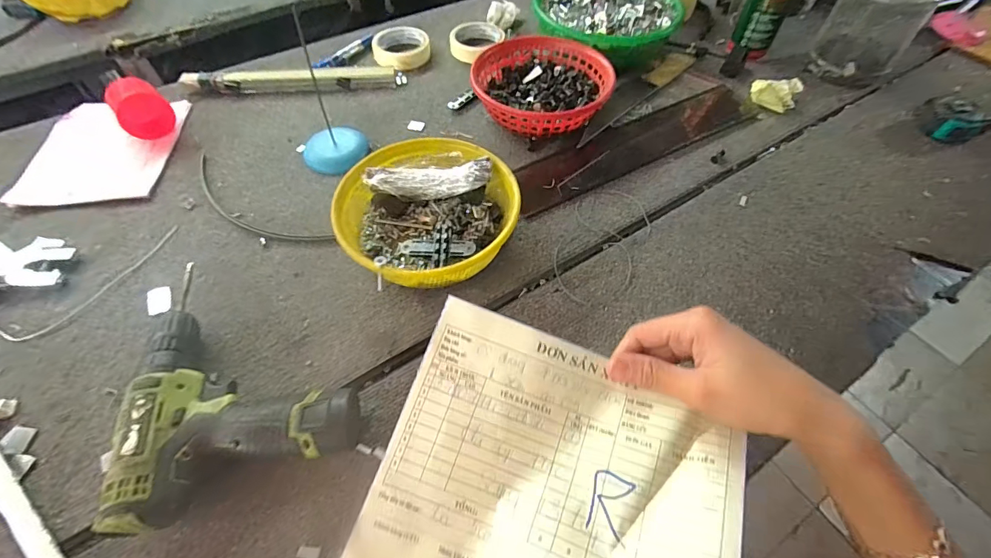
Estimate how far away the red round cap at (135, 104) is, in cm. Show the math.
Endpoints: (121, 77), (160, 138)
Real size ≈ 10.1 cm
Apparent size = sqrt((160 - 121)^2 + (138 - 77)^2) = 72 px
Focal length ≈ 430 px
Depth = focal length * real size / apparent size = 430 * 10.1 / 72 = 60.3 cm
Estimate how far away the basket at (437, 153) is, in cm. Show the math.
Endpoints: (330, 211), (521, 211)
Real size ≈ 21.2 cm
Apparent size = 521 - 330 = 191 px
Depth = focal length * real size / apparent size = 430 * 21.2 / 191 = 47.7 cm
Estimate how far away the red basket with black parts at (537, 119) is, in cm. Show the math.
Endpoints: (470, 84), (615, 84)
Real size ≈ 20.8 cm
Apparent size = 615 - 470 = 145 px
Depth = focal length * real size / apparent size = 430 * 20.8 / 145 = 61.7 cm
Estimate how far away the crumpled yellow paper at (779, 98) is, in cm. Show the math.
Endpoints: (748, 92), (803, 90)
Real size ≈ 8.0 cm
Apparent size = sqrt((803 - 748)^2 + (92 - 90)^2) = 55 px
Depth = focal length * real size / apparent size = 430 * 8.0 / 55 = 62.5 cm
